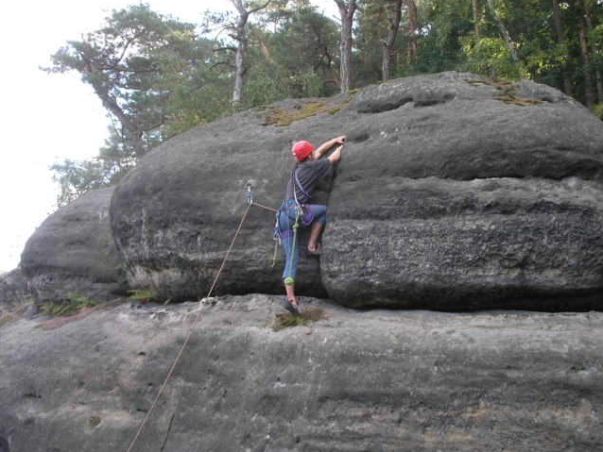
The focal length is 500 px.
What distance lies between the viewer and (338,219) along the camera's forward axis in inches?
271

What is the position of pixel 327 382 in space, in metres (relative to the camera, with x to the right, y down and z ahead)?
(0.30, 1.81, 5.74)

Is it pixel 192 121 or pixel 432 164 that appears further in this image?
pixel 192 121

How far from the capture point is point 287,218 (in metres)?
7.05

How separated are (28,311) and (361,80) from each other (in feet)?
63.6

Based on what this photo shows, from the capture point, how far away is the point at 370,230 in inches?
258

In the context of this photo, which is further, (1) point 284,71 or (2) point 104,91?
(2) point 104,91

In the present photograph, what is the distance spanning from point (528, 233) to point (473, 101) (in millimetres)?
2333

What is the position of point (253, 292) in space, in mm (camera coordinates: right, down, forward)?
(-733, 1030, 7625)

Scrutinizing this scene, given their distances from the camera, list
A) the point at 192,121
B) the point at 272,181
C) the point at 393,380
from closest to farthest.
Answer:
the point at 393,380 → the point at 272,181 → the point at 192,121

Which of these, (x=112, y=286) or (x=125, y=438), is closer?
(x=125, y=438)

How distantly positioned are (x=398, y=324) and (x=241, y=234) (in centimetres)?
282

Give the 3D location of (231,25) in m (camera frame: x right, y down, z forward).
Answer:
(-3.26, -9.28, 22.93)

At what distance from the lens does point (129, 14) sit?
91.6ft

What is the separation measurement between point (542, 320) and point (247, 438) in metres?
3.63

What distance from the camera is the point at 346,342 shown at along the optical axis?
19.6 feet

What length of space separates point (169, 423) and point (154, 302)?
2.63m

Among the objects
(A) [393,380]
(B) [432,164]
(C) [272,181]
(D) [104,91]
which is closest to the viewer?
(A) [393,380]

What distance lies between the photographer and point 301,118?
8819 millimetres

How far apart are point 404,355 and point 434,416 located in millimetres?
712

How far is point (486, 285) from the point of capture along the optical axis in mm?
5898

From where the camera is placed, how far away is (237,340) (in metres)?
6.70

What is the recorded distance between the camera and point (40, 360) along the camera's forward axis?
8.02 m
